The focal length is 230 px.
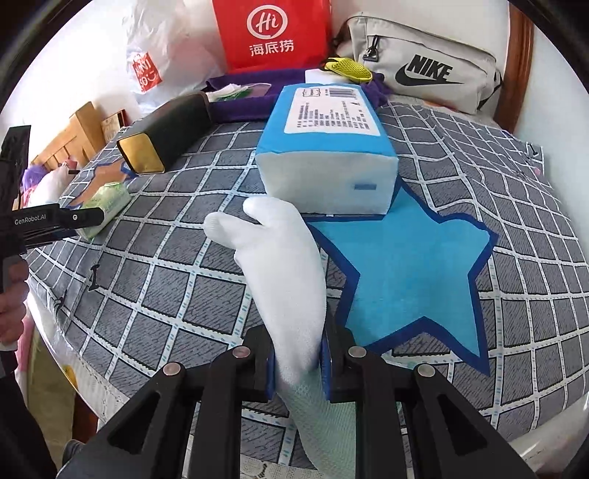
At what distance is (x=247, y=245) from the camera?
0.360 feet

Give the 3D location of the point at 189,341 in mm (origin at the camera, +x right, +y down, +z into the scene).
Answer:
(-67, 55, 119)

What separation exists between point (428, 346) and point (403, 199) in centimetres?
11.6

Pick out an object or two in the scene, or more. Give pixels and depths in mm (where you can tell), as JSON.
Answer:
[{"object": "Nike bag", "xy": [423, 74], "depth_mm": 281}, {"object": "blue star", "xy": [416, 265], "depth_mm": 130}, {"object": "glove", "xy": [283, 265], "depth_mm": 104}, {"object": "red bag", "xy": [272, 33]}, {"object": "green pack", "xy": [107, 203], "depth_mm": 178}, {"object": "tissue pack", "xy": [327, 147], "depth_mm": 123}]

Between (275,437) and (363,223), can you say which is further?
(363,223)

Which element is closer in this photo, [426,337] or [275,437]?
[275,437]

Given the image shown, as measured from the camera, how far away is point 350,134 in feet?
0.420

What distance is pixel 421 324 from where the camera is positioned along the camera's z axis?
10.9 centimetres

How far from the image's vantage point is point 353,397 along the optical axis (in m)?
0.063

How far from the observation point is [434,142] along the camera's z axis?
21.5cm

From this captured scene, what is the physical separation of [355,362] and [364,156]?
4.26 inches

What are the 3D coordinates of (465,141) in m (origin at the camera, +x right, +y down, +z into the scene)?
(0.238, -0.157, 0.233)

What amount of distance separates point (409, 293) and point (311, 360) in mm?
71

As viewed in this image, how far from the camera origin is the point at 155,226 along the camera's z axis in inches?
6.90

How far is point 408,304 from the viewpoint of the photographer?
0.117 meters

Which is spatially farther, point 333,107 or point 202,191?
point 202,191

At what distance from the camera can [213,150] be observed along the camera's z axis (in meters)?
0.241

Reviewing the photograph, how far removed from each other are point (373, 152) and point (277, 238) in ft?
0.248
